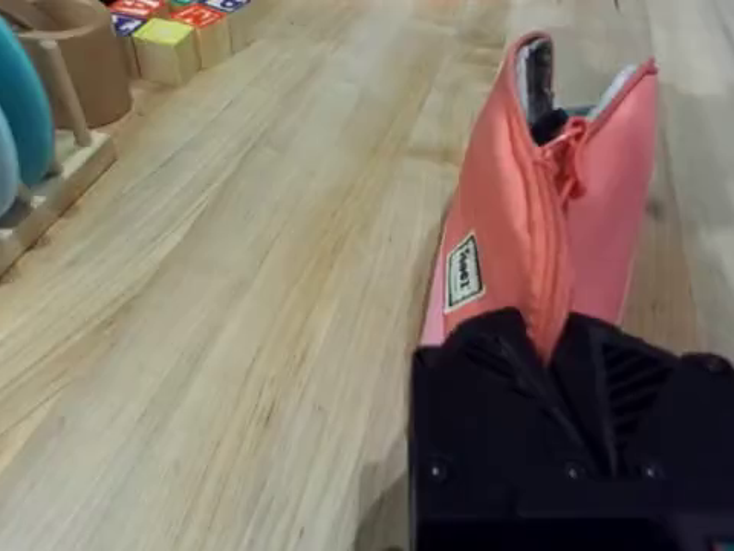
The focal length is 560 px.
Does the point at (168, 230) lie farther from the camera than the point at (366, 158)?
no
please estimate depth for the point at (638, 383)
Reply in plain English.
About 12.9 cm.
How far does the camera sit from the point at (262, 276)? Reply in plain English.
Approximately 28.4 cm.
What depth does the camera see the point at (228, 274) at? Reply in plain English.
Roughly 28.3 cm.
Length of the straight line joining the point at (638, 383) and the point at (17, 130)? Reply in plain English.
The distance is about 26.3 cm.
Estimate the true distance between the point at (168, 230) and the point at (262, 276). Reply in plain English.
approx 5.9 cm
